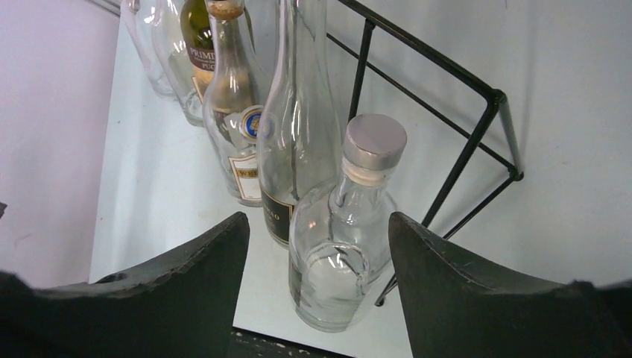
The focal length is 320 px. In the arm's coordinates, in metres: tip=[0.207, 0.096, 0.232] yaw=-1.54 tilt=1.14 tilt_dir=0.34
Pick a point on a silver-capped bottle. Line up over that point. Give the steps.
Silver-capped bottle: at (340, 266)
Going straight down, the gripper lands at: (439, 224)
Offset right in the image ≈ -0.036 m
Offset up in the image ≈ -0.032 m
Image right, in the arm's axes = (cos(yaw), sin(yaw)) = (cos(-1.54), sin(-1.54)) = (0.031, -1.000)
Image up, in the arm's axes = (-sin(yaw), cos(yaw)) = (1.000, 0.031)
Move = offset right × image right + offset up × image up = -0.036 × (0.031, -1.000) + (-0.032) × (1.000, 0.031) = (-0.033, 0.035) m
New position = tip + move = (0.207, 0.096) + (-0.033, 0.035) = (0.174, 0.131) m
Distance to move = √((-0.033)² + 0.035²) = 0.048 m
Lined up before moving (within 0.02 m)? 0.048 ≥ 0.02, so no
